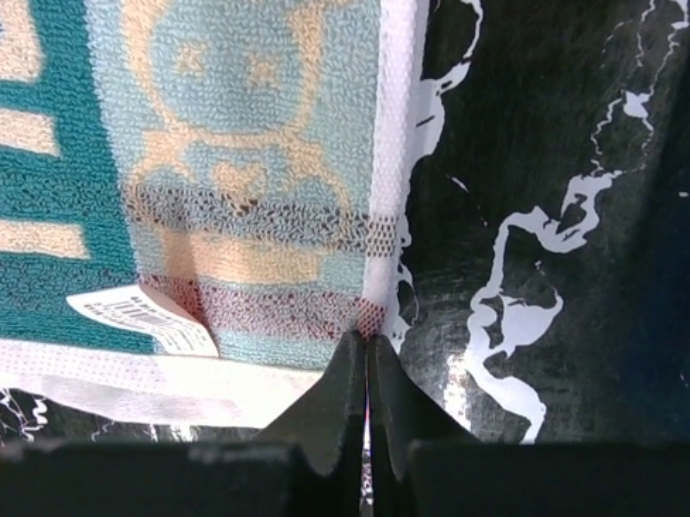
Tell me the distance from the viewpoint to the surface at (617, 348).
Depth: 14.1 cm.
I want to know how far the surface at (398, 228) is from the surface at (644, 284).
The distance is about 6.1 cm.
Tell me the distance from the camera to the surface at (644, 284).
About 13.0 cm.
How far into the scene is the surface at (559, 57), counting from the camera?
Roughly 10.7 cm from the viewpoint.
What is the true 3D distance from the surface at (559, 57) to the surface at (617, 348)?
Roughly 7.7 cm in a straight line.
I'd like the distance from the camera to the surface at (398, 228).
12.8 cm or so.
